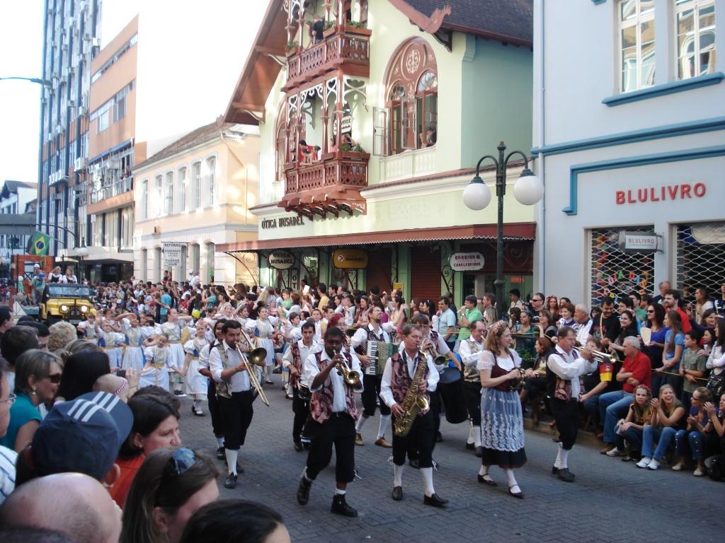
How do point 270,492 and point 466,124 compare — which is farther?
point 466,124

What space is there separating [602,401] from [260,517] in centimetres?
956

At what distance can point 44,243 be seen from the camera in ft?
93.4

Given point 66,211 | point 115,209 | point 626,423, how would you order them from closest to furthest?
point 626,423, point 115,209, point 66,211

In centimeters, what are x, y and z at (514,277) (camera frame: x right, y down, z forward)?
(352, 14, 1733)

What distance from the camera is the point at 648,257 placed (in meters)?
14.4

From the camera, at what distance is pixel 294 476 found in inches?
356

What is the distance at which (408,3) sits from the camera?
19719mm

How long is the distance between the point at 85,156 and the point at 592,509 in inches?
2153

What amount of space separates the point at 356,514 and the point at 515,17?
1640 centimetres

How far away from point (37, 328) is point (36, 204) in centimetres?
7750

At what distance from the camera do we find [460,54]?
18.8m

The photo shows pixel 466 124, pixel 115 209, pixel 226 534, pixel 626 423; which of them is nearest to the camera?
pixel 226 534

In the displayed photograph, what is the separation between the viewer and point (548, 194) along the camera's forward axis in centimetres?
1620

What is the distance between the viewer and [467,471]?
9297mm

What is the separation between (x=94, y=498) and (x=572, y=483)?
754cm

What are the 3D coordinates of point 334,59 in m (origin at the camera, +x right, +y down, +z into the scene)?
(-0.83, -6.32, 22.23)

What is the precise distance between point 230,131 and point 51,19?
49954 millimetres

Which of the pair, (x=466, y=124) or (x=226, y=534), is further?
(x=466, y=124)

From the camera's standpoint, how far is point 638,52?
14711 millimetres

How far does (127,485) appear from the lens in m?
3.88

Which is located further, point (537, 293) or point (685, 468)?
point (537, 293)

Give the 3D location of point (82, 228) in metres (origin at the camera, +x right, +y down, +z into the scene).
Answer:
(-20.95, -3.21, 55.97)
